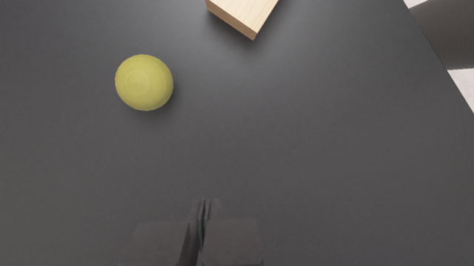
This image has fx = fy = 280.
Depth aside, aligning with the ball needs a move of 5.0cm left and 5.0cm up.
In the wrist camera image, the vertical offset of point (222, 15) from the gripper's pointing line is 10.0cm up.
Lining my fingers up with point (222, 15) takes a sideways move of 0.5cm right.
Laterally, point (84, 2) lies away from the gripper tips by 10.6cm left.
Along the tool axis, the ball sits beyond the tool tip by 9.6cm.
